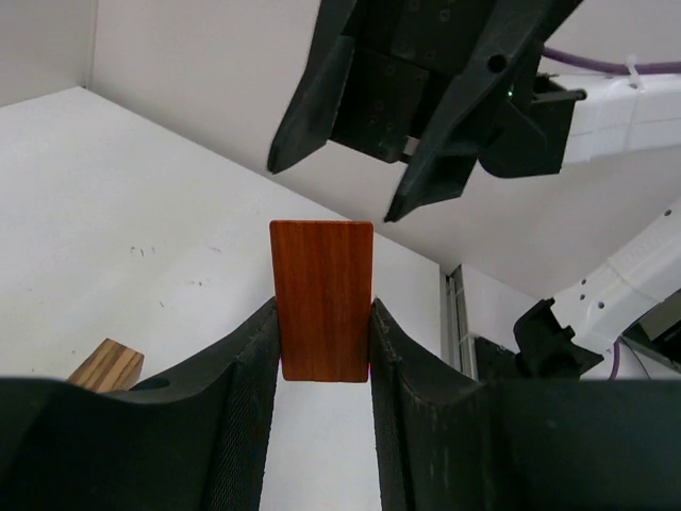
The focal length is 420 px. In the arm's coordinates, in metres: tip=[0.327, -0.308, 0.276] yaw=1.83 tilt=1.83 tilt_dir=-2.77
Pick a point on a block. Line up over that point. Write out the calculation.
Block: at (322, 260)
Going straight down, the gripper lands: below the picture
Gap right in the picture ≈ -0.011 m
Gap up in the picture ≈ -0.013 m (as if seen from straight overhead; perspective puts the point's pixel above the landing spot)
Picture right, in the arm's axes = (cos(yaw), sin(yaw)) = (cos(1.83), sin(1.83)) = (-0.256, 0.967)
Picture up, in the arm's axes = (-sin(yaw), cos(yaw)) = (-0.967, -0.256)
Move = gap right × picture right + gap up × picture up = -0.011 × (-0.256, 0.967) + (-0.013) × (-0.967, -0.256) = (0.015, -0.007) m
Target = tip + move = (0.327, -0.308) + (0.015, -0.007) = (0.342, -0.315) m
Length of the move = √(0.015² + (-0.007)²) = 0.017 m
Already lined up (within 0.02 m)? 0.017 < 0.02, so yes
